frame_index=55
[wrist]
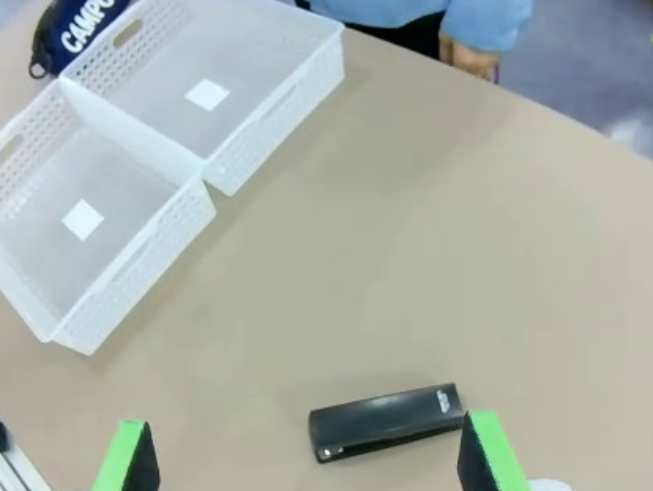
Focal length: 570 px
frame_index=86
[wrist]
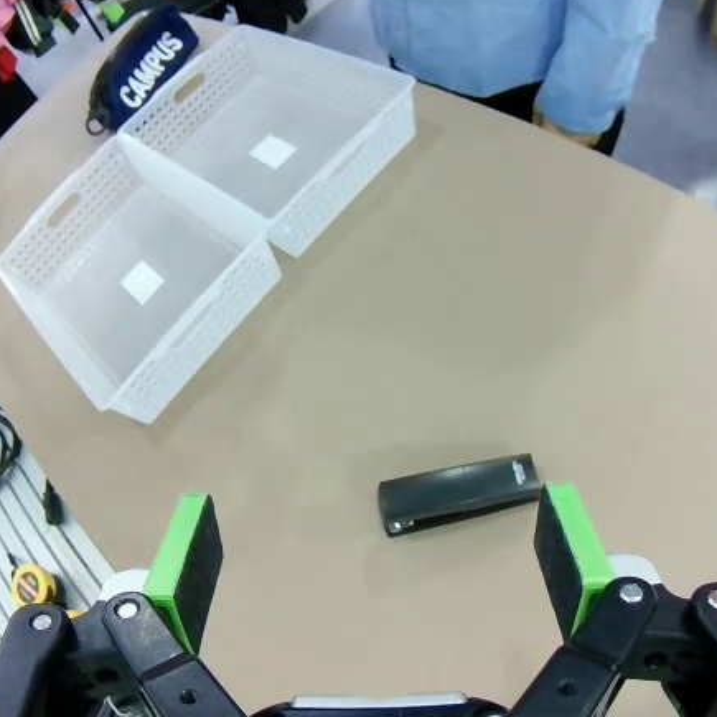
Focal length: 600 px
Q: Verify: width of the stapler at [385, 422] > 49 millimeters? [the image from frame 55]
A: No
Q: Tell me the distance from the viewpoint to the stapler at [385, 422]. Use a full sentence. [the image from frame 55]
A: The z-distance from the camera to the stapler at [385, 422] is 402 millimeters.
